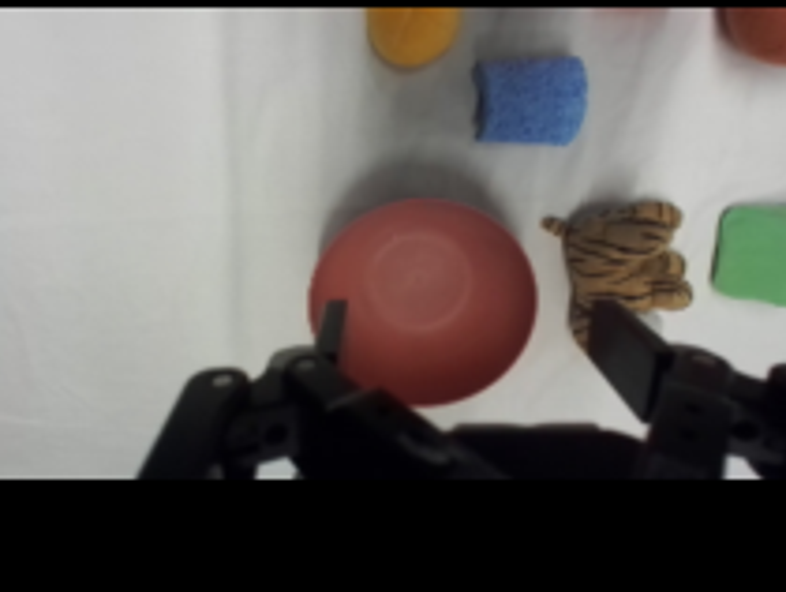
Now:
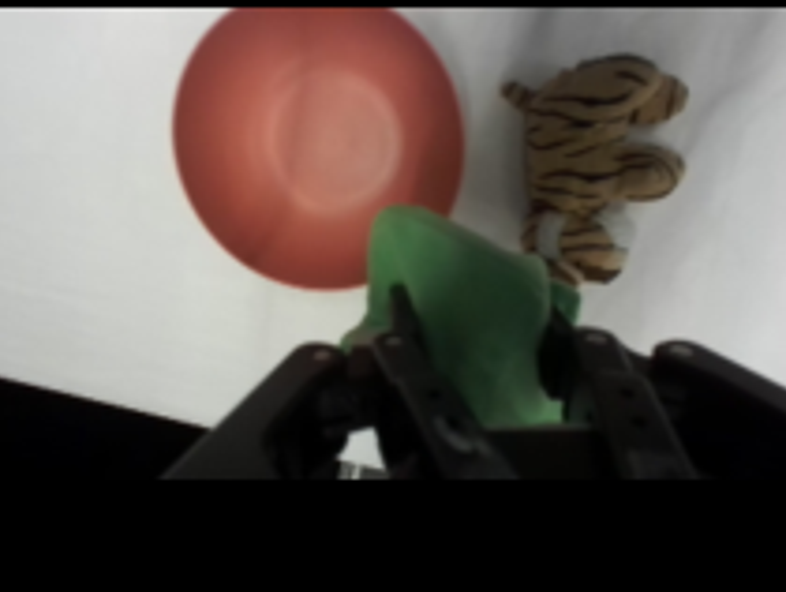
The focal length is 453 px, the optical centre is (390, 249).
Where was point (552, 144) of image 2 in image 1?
[595, 273]
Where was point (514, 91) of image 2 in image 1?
[553, 225]
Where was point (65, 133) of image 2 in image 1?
[186, 304]
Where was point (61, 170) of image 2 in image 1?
[185, 333]
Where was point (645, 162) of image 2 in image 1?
[670, 288]
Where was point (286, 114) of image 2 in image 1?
[376, 266]
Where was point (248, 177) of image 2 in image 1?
[354, 320]
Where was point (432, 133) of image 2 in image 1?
[499, 270]
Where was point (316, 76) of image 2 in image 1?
[398, 236]
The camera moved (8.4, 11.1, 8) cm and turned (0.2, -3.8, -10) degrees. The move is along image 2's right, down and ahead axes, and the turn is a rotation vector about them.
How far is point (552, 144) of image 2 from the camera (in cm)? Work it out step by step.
In image 1: (595, 273)
Lens distortion: small
Without the rotation = (595, 273) rotated by (-0.2, 3.8, 10) degrees = (625, 314)
Shift in y = 314 - 144 = 170 px
Pixels from centre = 314 - 249 = 65 px
Depth = (focal length * move down - pixels from centre * move ahead) / shift = (453 * 11.1 - 65 * 8) / 170 = (5028.3 - 520) / 170 = 4508.3 / 170 = 26.5 cm
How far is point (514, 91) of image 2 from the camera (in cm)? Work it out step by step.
In image 1: (553, 225)
Lens distortion: small
Without the rotation = (553, 225) rotated by (-0.2, 3.8, 10) degrees = (589, 258)
Shift in y = 258 - 91 = 167 px
Pixels from centre = 258 - 249 = 9 px
Depth = (focal length * move down - pixels from centre * move ahead) / shift = (453 * 11.1 - 9 * 8) / 167 = (5028.3 - 72) / 167 = 4956.3 / 167 = 29.7 cm
